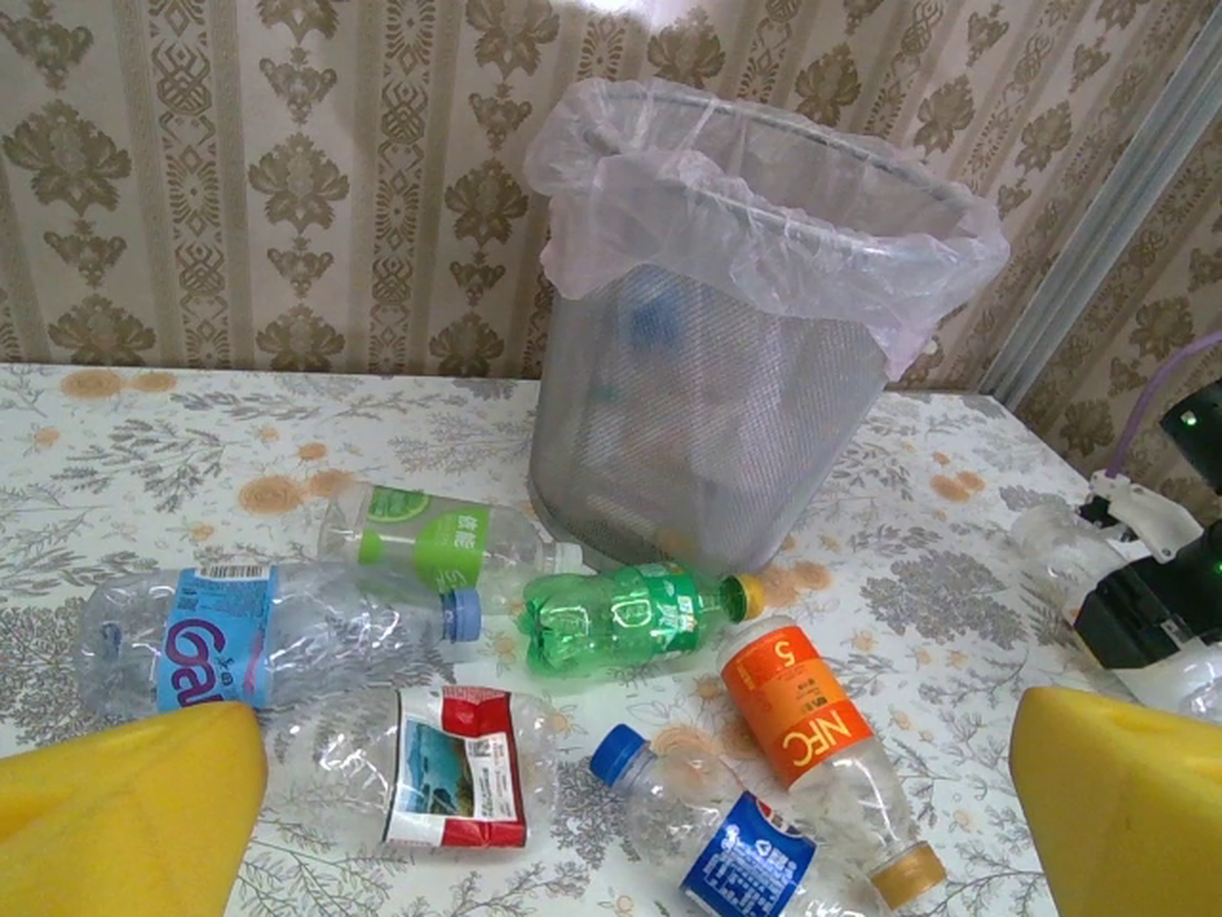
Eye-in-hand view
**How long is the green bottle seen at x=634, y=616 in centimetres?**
about 16.0 cm

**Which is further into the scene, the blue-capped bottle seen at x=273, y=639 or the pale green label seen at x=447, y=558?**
the pale green label

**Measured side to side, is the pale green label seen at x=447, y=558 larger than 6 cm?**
no

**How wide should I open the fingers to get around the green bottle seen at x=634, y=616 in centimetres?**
about 5.6 cm

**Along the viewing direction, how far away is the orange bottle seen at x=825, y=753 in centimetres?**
about 39.7 cm

